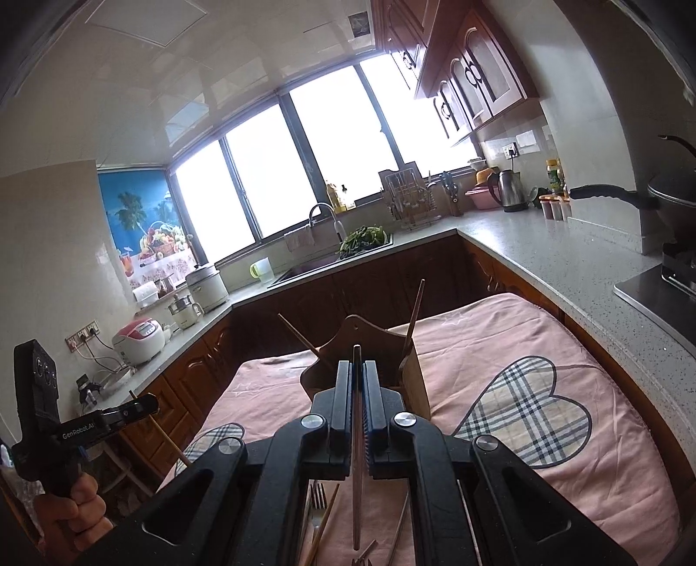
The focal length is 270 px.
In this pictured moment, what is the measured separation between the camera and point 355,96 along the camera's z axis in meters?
1.708

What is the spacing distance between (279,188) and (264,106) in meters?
0.785

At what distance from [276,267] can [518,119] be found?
193.9cm

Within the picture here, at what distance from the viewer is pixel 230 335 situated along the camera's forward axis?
1556mm

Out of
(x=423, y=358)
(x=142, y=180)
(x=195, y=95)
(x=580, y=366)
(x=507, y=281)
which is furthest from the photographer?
(x=142, y=180)

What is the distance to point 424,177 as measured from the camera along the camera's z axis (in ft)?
6.057

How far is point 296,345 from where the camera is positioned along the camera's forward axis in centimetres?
168.0

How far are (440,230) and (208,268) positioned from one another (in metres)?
1.547

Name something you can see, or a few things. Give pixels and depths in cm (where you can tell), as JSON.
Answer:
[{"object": "silver fork", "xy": [317, 500], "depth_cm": 28.6}, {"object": "slim metal utensil handle", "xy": [357, 479]}]

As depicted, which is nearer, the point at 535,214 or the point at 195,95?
the point at 535,214

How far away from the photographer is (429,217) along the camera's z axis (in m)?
1.643

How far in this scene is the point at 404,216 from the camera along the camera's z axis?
164.5 cm

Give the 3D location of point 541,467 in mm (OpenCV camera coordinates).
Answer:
(215, 193, 204)

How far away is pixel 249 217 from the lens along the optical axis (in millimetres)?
2164

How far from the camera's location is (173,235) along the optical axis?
79.94 inches

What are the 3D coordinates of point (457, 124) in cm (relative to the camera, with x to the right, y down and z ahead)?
(62.2, -104.0, 126.8)

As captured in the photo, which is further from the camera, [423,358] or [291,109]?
[291,109]

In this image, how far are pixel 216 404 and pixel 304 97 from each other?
89.18 inches
